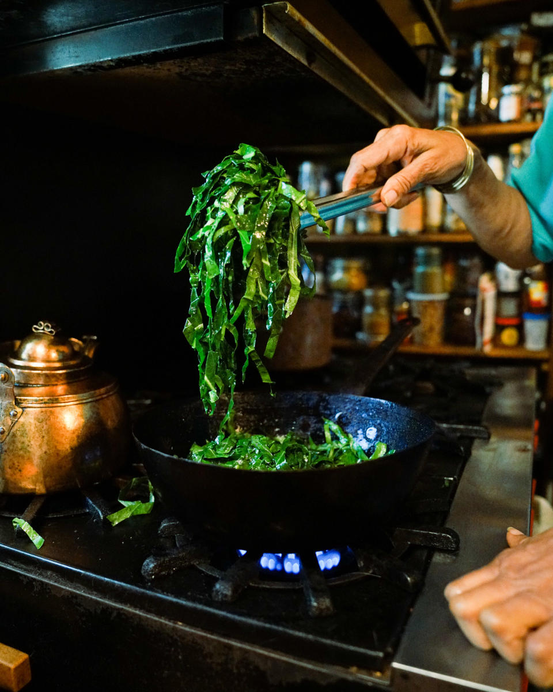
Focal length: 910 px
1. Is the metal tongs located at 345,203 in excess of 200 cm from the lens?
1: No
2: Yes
1
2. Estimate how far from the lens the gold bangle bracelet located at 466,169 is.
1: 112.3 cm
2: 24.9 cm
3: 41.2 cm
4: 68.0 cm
1
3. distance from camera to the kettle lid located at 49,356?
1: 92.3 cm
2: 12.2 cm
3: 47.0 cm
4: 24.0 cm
1
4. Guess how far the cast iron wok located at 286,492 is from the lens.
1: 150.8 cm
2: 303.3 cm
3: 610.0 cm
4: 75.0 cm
4
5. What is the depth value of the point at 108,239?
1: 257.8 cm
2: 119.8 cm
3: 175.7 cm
2
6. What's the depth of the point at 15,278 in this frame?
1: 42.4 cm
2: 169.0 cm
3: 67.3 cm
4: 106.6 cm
4
